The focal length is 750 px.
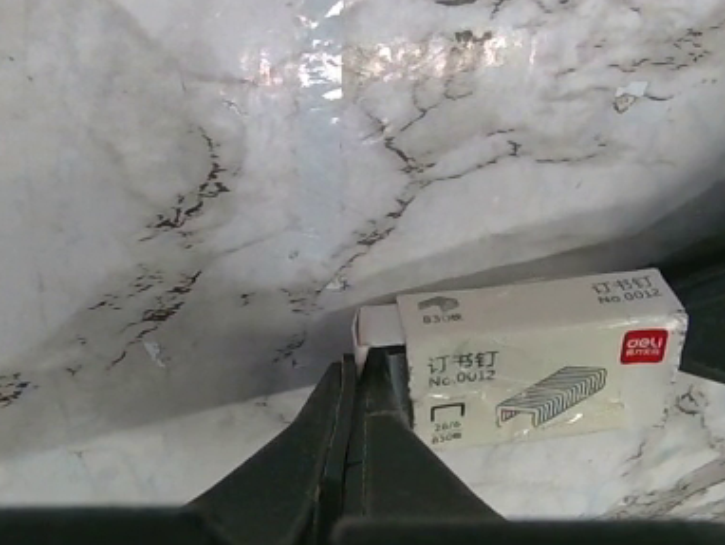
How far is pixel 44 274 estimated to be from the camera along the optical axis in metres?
0.123

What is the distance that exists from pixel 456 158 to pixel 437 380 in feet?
0.137

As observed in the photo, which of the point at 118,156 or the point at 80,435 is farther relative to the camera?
the point at 80,435

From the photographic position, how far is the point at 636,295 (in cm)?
14.4

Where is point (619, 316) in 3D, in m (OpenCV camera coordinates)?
(0.049, 0.008, 0.140)

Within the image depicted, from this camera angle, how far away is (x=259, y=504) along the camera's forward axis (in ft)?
0.258

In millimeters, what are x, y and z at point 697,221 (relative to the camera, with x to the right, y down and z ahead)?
(77, -12, 167)

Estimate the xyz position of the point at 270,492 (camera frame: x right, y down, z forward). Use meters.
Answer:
(-0.010, 0.024, 0.082)

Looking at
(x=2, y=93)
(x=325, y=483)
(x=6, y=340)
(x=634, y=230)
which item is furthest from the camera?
(x=634, y=230)

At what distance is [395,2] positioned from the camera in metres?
0.118

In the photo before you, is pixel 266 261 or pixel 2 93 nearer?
pixel 2 93

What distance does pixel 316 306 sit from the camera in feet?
0.474

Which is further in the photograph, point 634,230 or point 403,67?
point 634,230

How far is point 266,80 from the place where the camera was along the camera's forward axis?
0.387 feet

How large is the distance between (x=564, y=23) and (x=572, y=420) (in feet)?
0.250

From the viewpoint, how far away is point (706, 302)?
14.2cm

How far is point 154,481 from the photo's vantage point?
0.506 ft

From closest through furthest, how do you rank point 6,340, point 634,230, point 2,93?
point 2,93 < point 6,340 < point 634,230

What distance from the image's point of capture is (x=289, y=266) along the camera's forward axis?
5.42 inches

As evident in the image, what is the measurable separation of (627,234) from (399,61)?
70mm

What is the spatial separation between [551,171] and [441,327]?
0.126ft

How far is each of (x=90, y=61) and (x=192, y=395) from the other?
0.066m

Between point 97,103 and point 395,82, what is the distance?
0.047 meters
